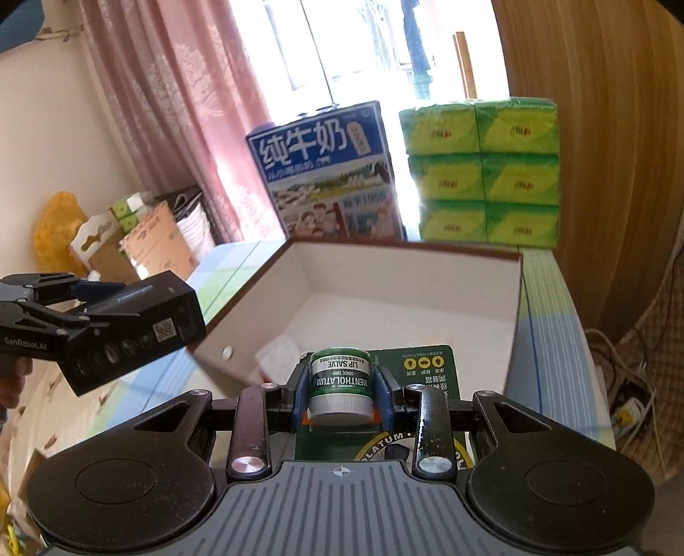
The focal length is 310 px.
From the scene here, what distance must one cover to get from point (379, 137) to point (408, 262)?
0.223m

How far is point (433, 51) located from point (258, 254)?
1.667 m

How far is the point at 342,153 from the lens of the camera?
49.9cm

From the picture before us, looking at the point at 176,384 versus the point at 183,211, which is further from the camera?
the point at 183,211

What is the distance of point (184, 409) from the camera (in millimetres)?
79

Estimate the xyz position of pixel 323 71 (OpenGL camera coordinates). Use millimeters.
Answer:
(-85, 1111, -1303)

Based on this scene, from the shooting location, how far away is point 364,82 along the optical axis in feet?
4.889

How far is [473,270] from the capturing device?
1.238 ft

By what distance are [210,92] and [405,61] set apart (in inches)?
45.70

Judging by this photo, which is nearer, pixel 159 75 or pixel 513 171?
pixel 513 171

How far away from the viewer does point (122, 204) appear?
1247 mm

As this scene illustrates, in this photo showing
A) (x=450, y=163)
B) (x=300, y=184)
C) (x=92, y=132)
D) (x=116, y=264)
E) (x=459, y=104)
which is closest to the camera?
(x=459, y=104)

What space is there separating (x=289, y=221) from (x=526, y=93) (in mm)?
513

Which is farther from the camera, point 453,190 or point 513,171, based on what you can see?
point 453,190

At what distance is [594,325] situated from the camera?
28.46 inches

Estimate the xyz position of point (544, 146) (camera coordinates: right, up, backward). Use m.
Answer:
(0.315, 0.230, -0.382)

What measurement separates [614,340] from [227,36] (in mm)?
1929

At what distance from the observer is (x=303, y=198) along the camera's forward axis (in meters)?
0.553

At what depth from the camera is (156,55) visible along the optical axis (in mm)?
1076

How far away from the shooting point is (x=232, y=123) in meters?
1.384

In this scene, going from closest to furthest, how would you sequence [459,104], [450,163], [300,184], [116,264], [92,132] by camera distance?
[459,104]
[450,163]
[300,184]
[116,264]
[92,132]

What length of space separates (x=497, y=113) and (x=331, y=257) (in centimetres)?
35.1

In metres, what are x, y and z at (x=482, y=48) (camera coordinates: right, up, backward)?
(0.326, 0.569, -0.519)
